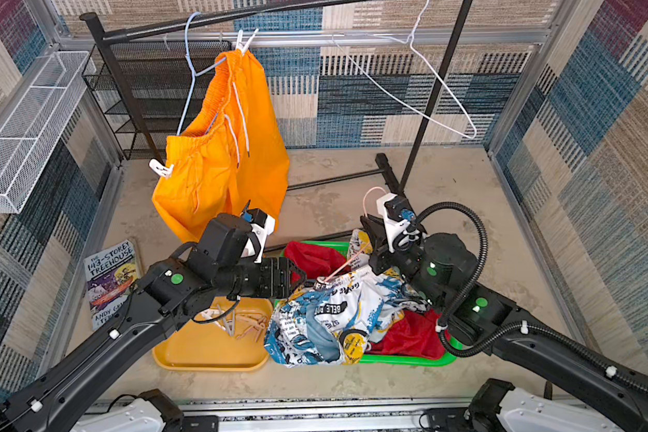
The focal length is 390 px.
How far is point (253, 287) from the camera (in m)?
0.630
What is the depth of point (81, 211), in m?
1.080
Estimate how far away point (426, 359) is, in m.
0.738
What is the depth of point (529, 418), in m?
0.594
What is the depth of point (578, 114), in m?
0.897
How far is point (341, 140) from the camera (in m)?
1.255
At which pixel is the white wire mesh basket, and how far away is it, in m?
(4, 176), 0.721 m
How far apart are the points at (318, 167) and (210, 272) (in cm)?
69.2
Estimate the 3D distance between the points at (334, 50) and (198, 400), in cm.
87.5
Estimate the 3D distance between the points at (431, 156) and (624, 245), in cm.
53.4
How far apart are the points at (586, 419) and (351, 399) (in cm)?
41.3
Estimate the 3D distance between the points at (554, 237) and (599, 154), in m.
0.254
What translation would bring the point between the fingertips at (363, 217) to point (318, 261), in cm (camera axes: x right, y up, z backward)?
-7.4, -11.0, -13.9
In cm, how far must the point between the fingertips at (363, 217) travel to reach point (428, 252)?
20.1
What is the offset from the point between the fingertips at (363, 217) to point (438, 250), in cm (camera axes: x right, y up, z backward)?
7.1, -3.3, 18.8
